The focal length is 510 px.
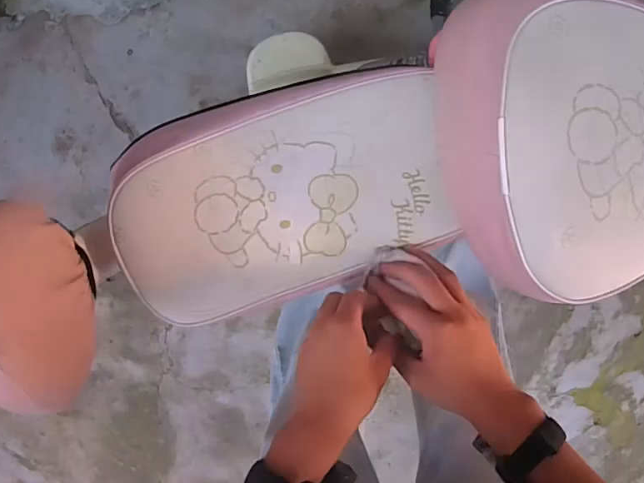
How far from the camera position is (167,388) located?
3.792 ft

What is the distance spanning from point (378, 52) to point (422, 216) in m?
0.626

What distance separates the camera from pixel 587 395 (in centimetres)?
131.0

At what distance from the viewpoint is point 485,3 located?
0.325 m

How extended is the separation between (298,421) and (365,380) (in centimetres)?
5.9

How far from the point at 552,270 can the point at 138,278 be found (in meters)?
0.333

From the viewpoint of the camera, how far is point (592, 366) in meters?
1.257

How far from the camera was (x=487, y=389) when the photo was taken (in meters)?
0.371

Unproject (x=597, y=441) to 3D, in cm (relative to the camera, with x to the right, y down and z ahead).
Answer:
(86.2, 62.0, 135.8)

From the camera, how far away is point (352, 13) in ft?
2.984

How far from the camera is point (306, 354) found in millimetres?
394

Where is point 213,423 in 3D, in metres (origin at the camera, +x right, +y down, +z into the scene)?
(-0.279, 0.445, 1.202)

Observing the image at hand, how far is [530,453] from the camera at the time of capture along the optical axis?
33.6 centimetres

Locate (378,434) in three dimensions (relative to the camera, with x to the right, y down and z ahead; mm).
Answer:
(140, 497, 1248)

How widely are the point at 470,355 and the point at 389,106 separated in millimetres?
212

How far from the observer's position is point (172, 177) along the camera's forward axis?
15.91 inches
